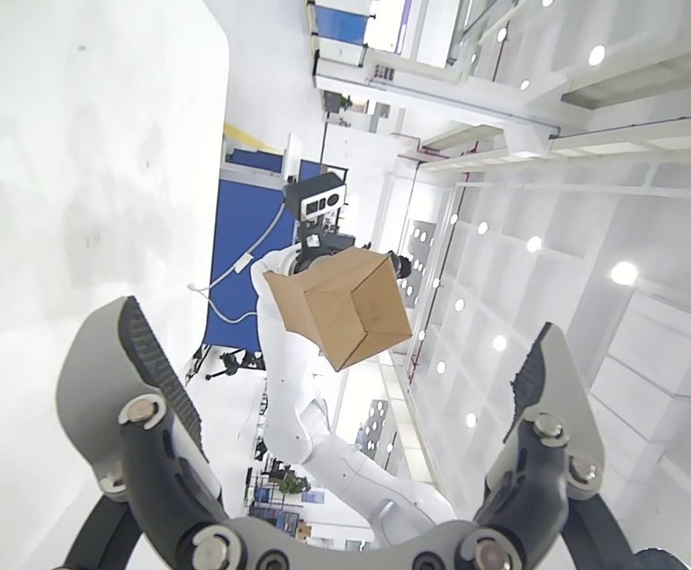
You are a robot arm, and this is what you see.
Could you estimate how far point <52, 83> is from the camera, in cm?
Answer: approx. 28.3 centimeters
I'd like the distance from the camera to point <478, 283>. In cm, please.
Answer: approx. 648.6 centimeters
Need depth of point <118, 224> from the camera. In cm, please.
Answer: approx. 41.3 centimeters
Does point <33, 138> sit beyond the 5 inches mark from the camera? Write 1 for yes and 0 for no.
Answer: 1
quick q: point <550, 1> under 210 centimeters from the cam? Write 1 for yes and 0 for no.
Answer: 0
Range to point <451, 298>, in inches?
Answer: approx. 284.3 inches
